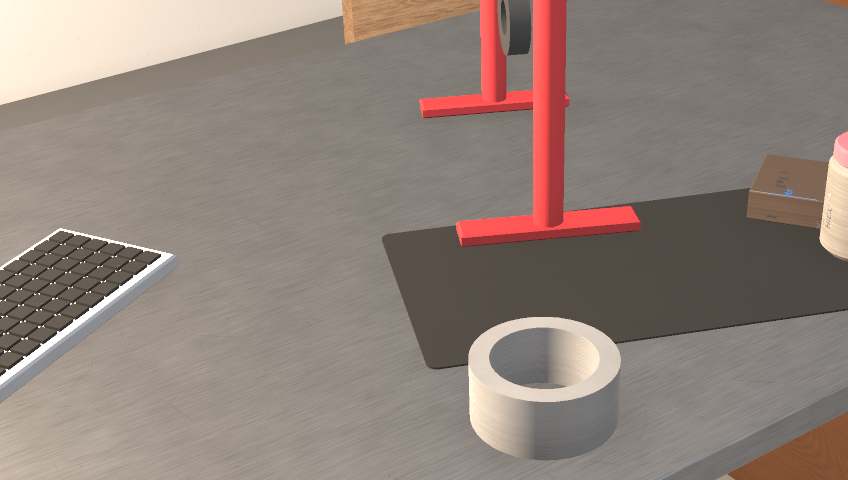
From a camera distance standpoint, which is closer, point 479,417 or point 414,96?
point 479,417

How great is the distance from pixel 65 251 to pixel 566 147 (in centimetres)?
50.5

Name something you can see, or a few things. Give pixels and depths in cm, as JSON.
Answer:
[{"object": "box", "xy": [789, 191], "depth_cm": 112.8}]

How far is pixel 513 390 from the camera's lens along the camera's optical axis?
0.847 meters

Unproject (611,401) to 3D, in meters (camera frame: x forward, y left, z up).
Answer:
(0.862, -0.127, -0.109)

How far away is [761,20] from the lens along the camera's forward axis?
161.1 cm

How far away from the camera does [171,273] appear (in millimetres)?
1101

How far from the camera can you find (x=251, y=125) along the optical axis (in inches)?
54.27

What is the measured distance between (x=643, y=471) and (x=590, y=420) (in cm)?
4.8

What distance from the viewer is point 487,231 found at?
43.96 inches

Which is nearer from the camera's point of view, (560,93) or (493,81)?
(560,93)

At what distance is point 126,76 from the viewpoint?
152.98 inches

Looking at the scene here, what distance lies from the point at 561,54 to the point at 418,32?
598 millimetres

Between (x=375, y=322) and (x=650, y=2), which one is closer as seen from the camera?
(x=375, y=322)

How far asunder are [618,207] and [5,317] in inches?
20.96

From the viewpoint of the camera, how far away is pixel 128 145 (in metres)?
1.344

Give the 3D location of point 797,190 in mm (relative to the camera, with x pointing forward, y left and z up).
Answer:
(1129, -330, 44)

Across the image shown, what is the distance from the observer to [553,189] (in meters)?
1.102
